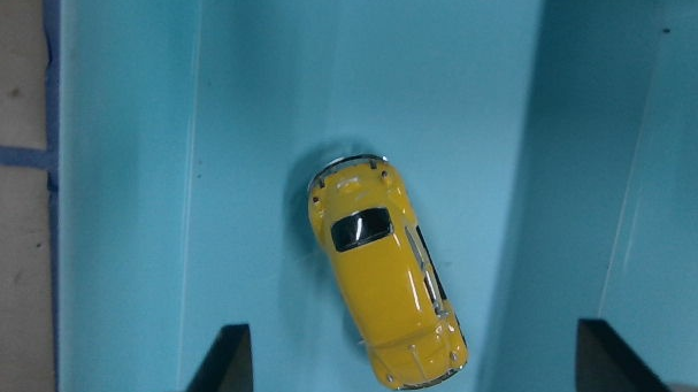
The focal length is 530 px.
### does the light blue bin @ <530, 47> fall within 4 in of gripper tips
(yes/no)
No.

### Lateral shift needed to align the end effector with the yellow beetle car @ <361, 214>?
Maybe 1.6 cm to the left.

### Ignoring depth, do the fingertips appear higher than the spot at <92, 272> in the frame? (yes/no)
No.

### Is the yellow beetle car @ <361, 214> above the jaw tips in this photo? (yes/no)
Yes.

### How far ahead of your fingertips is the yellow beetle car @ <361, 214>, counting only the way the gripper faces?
I'd say 8.0 cm.

